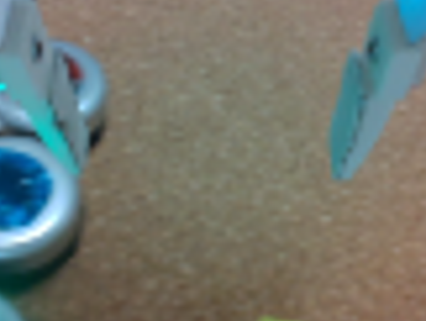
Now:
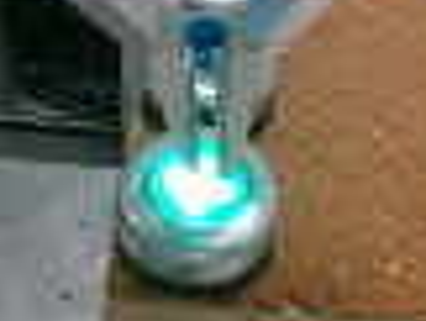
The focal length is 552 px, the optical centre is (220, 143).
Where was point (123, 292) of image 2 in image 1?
out of view
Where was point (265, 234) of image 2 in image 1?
out of view
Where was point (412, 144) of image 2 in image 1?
[217, 287]
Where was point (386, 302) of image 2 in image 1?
out of view
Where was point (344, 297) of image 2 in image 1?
out of view
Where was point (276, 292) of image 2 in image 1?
out of view
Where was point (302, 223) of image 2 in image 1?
out of view
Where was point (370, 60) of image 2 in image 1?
[206, 180]
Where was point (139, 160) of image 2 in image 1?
out of view
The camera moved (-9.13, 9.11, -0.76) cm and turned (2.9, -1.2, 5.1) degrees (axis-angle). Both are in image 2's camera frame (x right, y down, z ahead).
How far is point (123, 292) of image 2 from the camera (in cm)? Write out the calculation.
Match in image 1: out of view, so can't triangulate
Estimated depth ≈ 23.0 cm
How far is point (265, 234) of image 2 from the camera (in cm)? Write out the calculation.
Match in image 1: out of view, so can't triangulate
Estimated depth ≈ 21.9 cm
